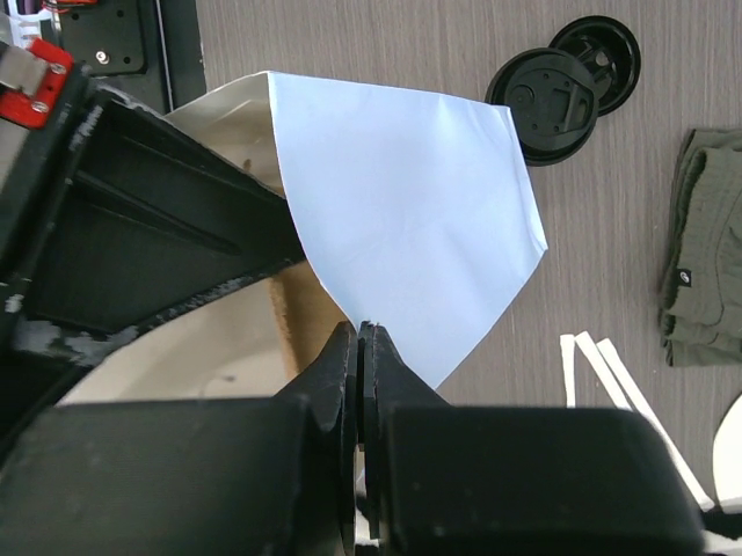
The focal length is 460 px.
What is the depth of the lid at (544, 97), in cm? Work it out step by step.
Real span ≈ 8.6 cm
Endpoints: (517, 55), (578, 148)
Apparent span = √((578 − 517)² + (148 − 55)²) = 111 px
Depth = focal length × real span / apparent span = 460 × 8.6 / 111 = 35.6 cm
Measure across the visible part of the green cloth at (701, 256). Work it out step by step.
Real span ≈ 23.8 cm
Endpoints: (701, 131), (701, 364)
Apparent span = 364 − 131 = 233 px
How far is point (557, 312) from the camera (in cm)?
47.1
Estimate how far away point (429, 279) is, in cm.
18.8
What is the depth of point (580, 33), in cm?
41.5
